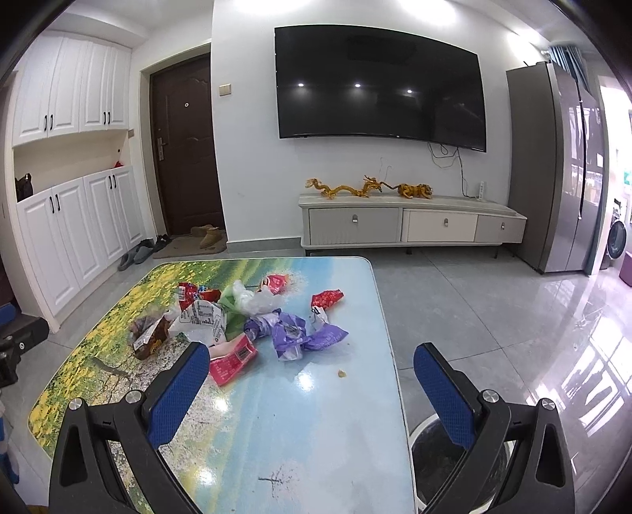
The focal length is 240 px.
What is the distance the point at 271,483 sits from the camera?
161 millimetres

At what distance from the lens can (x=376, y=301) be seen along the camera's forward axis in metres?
0.408

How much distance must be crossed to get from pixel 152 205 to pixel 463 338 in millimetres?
2766

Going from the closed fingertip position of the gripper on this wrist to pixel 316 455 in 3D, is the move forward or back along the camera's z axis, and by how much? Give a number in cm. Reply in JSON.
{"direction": "forward", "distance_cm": 5.9}

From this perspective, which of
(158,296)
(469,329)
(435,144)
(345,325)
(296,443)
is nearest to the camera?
(296,443)

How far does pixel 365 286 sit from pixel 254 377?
0.265 metres

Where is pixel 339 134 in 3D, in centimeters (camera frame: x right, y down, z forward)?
(17.8, -90.8, 136.6)

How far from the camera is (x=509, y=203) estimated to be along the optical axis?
155.5 cm

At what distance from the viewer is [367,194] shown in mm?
1506

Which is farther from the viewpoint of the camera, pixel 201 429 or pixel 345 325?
pixel 345 325

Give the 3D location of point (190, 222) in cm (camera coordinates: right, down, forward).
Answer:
(-129.7, -56.8, 231.4)

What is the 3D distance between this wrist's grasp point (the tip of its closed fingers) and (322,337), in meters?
0.185

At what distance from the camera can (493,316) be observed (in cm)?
98.6

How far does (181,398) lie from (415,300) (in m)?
1.240

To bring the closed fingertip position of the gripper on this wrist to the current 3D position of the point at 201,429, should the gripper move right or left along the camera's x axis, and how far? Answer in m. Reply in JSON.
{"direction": "left", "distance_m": 0.123}

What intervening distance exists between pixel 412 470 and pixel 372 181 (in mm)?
1553

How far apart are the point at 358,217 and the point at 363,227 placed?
0.072 metres

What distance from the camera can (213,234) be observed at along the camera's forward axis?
2007mm

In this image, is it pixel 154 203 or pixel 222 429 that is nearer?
pixel 222 429

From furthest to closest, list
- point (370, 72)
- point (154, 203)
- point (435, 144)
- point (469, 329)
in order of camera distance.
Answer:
point (154, 203)
point (435, 144)
point (370, 72)
point (469, 329)

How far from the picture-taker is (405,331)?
3.209 feet

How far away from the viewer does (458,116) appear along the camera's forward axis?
4.067ft

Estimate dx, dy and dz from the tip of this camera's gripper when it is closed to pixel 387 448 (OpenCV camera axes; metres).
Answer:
(0.073, 0.133, 0.058)

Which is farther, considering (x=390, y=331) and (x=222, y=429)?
(x=390, y=331)

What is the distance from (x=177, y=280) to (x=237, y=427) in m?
0.413

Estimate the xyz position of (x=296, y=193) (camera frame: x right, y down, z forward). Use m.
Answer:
(-0.107, -0.568, 1.623)

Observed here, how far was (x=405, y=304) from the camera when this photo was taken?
1144 mm
